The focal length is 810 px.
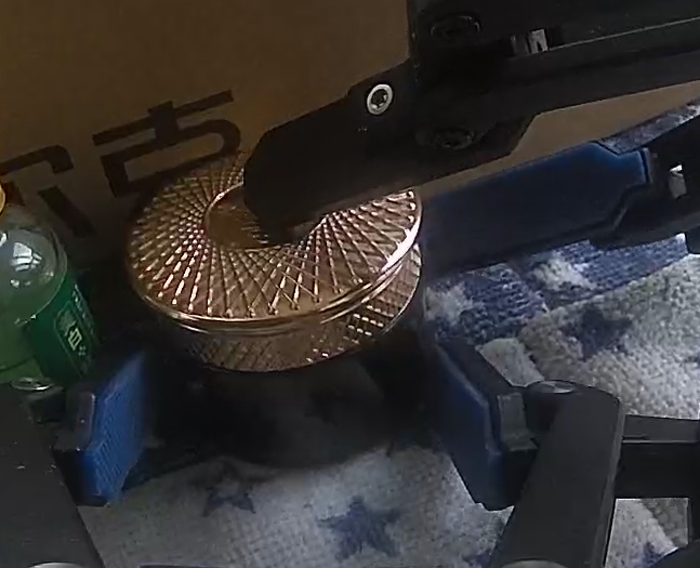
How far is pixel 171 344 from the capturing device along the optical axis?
137mm

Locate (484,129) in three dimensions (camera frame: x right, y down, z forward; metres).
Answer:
(0.018, -0.021, 0.108)

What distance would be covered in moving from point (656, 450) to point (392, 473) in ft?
0.219

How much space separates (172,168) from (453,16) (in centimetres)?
9.5

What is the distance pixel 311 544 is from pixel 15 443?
70mm

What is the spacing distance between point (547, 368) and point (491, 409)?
61 millimetres

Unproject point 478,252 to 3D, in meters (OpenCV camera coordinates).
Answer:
(0.025, -0.006, 0.157)

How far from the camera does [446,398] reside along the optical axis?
0.398 feet

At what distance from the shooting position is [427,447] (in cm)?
15.5

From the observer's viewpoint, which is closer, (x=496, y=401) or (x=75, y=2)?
(x=496, y=401)

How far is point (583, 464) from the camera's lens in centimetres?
8.7

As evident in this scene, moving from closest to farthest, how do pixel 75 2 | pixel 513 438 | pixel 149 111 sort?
pixel 513 438
pixel 75 2
pixel 149 111

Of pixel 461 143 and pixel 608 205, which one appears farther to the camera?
pixel 608 205

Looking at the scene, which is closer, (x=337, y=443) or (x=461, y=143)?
(x=461, y=143)

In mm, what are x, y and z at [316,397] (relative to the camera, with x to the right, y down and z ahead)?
(-6, 20, 139)

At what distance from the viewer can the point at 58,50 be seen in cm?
13.8

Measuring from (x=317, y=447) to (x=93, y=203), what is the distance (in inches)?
2.71

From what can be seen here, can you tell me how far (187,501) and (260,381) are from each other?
3.7 centimetres

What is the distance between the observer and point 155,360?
0.135 meters

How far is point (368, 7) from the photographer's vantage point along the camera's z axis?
16.0cm

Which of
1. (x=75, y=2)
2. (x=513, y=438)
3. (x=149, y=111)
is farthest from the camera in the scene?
(x=149, y=111)

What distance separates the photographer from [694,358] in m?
0.161

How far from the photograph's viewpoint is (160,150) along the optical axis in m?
0.163
